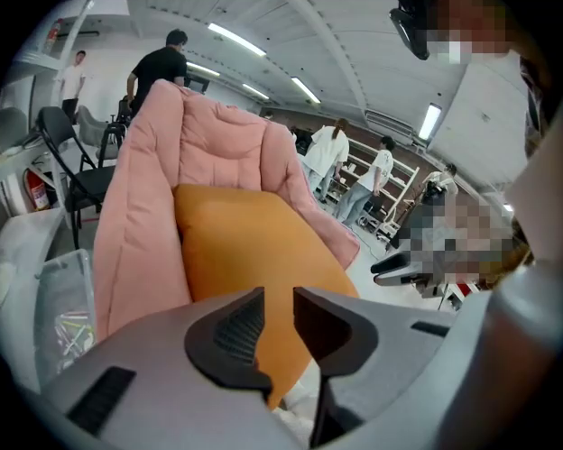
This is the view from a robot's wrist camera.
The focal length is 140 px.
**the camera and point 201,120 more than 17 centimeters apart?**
Yep.

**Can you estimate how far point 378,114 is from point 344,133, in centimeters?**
Approximately 262.9 centimeters.

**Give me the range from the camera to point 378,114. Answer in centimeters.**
Approximately 250.7 centimeters.

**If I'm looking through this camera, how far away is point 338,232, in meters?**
Approximately 0.438 meters.

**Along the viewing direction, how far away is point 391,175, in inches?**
Approximately 112.2 inches.

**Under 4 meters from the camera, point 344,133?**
Yep.

